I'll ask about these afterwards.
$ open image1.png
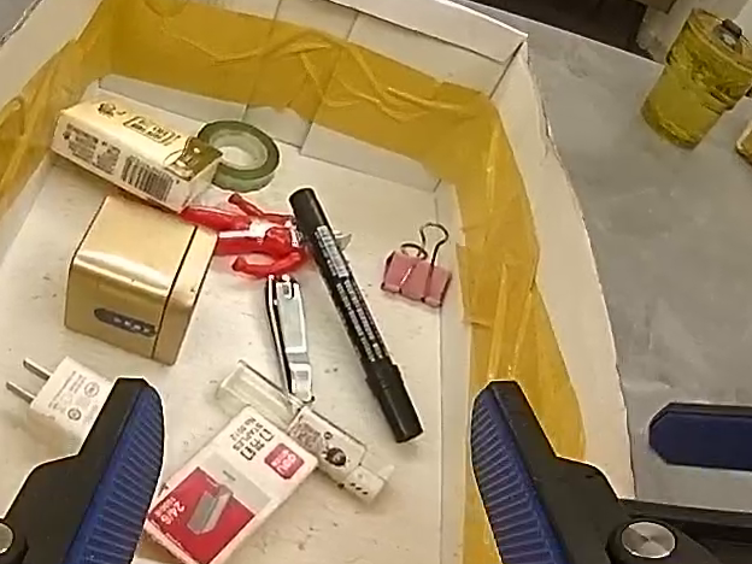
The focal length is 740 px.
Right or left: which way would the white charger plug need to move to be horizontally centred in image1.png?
right
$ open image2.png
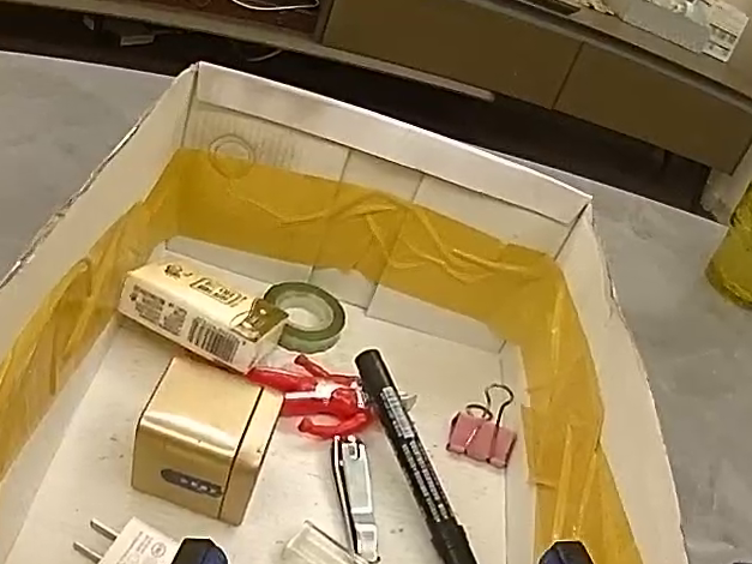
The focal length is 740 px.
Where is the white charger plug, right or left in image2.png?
left
